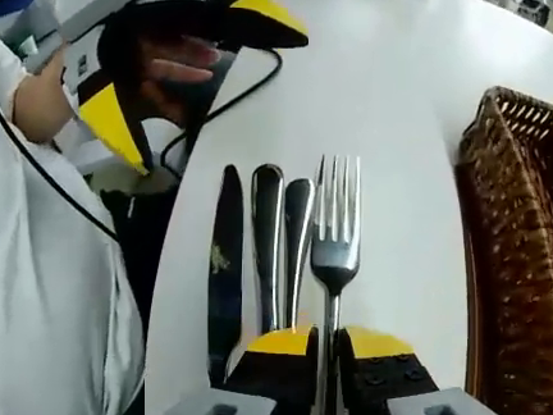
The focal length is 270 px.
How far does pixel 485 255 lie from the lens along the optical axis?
0.387 feet

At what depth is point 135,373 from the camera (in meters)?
0.201

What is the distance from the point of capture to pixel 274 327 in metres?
0.123

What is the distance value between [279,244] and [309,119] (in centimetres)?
9.4

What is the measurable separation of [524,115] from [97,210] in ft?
1.358

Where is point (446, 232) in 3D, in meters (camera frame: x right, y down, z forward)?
(0.097, 0.014, 0.134)

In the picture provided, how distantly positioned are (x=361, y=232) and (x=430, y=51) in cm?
23.5

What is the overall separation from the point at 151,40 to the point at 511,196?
257 millimetres

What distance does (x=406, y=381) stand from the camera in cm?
6.1

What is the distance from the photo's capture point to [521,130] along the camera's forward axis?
13.9 cm

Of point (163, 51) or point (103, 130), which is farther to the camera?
point (163, 51)

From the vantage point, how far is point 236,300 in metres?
0.132

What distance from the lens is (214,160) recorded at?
0.581ft

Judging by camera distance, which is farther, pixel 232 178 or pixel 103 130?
pixel 232 178

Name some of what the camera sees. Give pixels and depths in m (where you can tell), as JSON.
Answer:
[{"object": "knife", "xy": [224, 270], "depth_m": 0.140}, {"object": "black cable", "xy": [240, 97]}, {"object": "white table", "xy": [411, 65], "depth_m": 0.211}, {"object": "fork", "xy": [334, 227], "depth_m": 0.143}]

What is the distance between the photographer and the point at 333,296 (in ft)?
0.417

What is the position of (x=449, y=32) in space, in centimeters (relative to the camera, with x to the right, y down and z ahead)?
(22.0, -24.3, 25.3)

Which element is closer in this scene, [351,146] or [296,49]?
[351,146]
